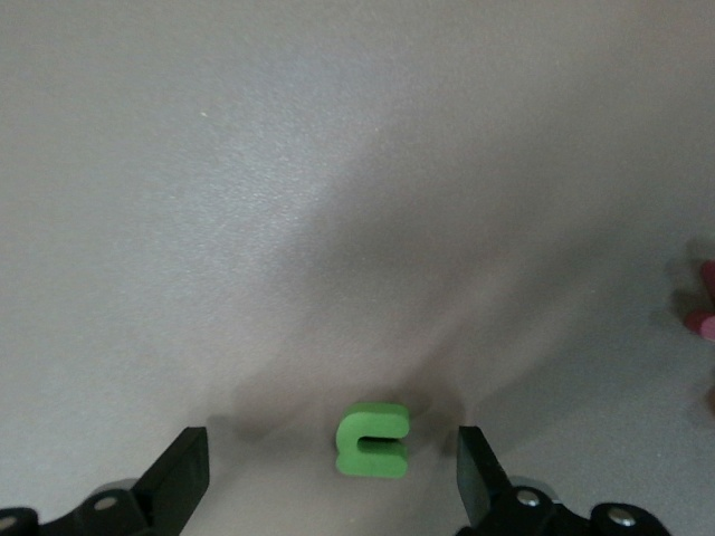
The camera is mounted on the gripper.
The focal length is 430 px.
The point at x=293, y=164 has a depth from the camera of 13.9 cm.
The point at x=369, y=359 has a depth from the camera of 14.6 cm.
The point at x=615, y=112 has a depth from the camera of 13.1 cm.
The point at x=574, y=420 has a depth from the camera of 14.5 cm.
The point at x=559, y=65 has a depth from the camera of 13.0 cm.
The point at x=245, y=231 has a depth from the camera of 14.3 cm.
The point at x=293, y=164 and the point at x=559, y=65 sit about 8.7 cm from each other.
